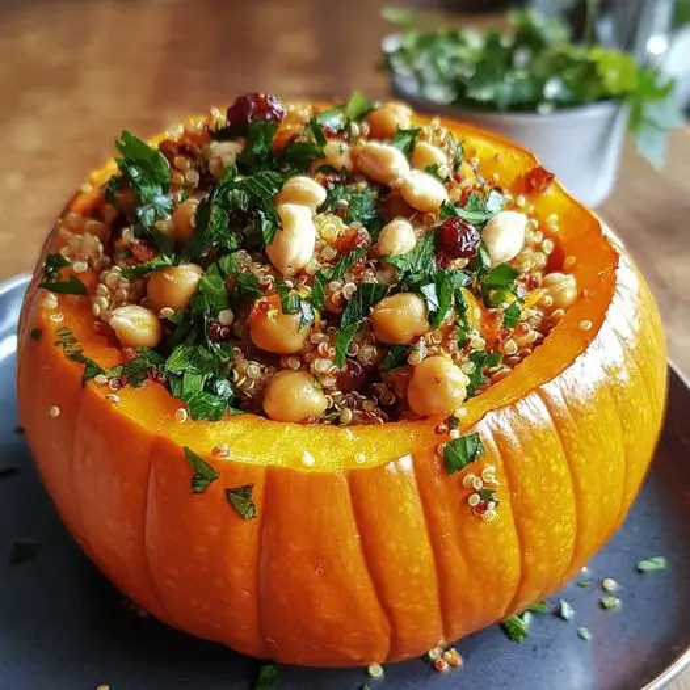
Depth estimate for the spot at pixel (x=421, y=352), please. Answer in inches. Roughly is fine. The spot at pixel (x=421, y=352) appears at a camera distance of 14 inches.
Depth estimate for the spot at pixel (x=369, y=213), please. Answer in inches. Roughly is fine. The spot at pixel (x=369, y=213) appears at a camera distance of 15 inches.
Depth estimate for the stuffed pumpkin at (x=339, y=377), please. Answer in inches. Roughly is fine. The stuffed pumpkin at (x=339, y=377) appears at a camera distance of 14 inches.
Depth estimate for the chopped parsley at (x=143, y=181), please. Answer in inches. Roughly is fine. The chopped parsley at (x=143, y=181) appears at a camera distance of 15 inches.
